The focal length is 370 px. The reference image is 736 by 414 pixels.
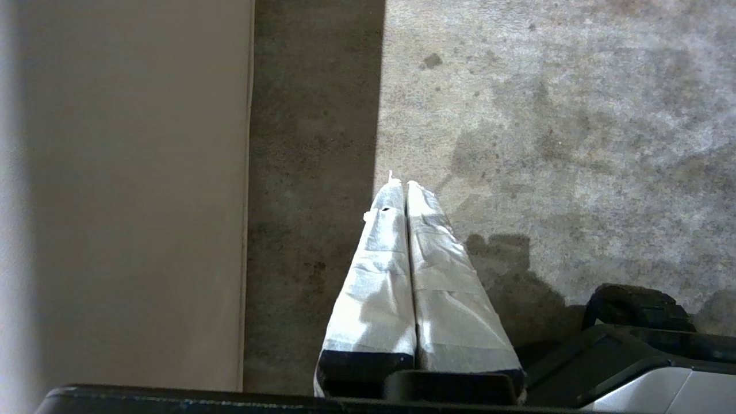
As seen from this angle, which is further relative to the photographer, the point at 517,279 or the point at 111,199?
the point at 517,279

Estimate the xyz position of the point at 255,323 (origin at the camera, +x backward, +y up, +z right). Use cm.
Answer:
(-56.8, -16.8, -17.6)

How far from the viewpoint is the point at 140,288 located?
7.70 inches

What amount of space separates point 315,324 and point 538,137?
16.73 inches

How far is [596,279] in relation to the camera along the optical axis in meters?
0.542

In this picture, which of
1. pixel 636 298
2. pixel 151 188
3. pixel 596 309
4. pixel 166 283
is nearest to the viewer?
pixel 151 188

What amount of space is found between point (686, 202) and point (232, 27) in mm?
621

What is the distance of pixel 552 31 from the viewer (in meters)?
0.502

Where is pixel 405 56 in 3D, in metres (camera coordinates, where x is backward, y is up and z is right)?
(-0.513, 0.219, 0.049)

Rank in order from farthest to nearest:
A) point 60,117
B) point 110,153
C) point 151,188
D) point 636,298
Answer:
1. point 636,298
2. point 151,188
3. point 110,153
4. point 60,117

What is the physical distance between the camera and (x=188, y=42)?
23.5 centimetres

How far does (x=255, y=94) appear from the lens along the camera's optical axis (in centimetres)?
52.5

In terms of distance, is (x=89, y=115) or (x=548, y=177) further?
(x=548, y=177)

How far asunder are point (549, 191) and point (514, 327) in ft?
0.685

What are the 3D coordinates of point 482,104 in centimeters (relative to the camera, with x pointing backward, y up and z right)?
(-51.7, 15.3, 15.7)

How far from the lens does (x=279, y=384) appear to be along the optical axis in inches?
22.83

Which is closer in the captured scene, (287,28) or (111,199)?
(111,199)

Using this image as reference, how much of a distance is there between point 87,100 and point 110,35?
0.117ft

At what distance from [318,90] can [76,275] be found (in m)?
0.425

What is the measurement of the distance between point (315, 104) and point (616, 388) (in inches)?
18.27

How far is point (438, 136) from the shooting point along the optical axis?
0.525m

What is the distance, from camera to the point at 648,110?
50.9 centimetres

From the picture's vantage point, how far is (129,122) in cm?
17.7
